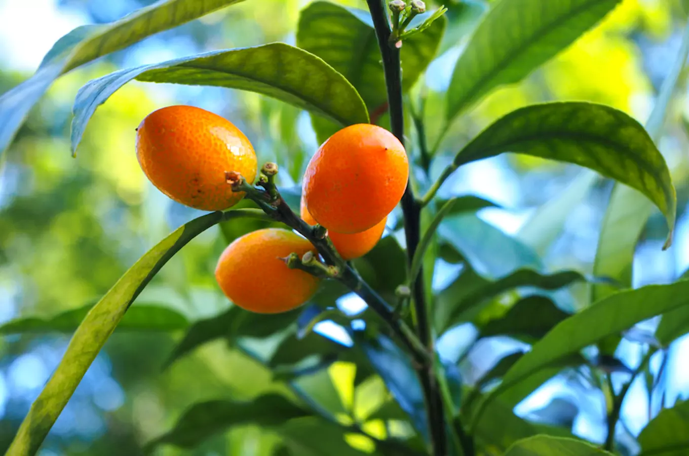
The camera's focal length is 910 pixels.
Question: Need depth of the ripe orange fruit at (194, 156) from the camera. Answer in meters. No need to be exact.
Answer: That's 0.24 meters.

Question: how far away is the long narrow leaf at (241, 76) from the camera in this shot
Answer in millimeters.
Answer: The long narrow leaf at (241, 76) sits about 251 millimeters away.

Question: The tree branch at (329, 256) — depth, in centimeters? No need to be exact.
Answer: About 27 centimeters.

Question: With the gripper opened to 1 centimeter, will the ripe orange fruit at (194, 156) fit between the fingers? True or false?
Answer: false

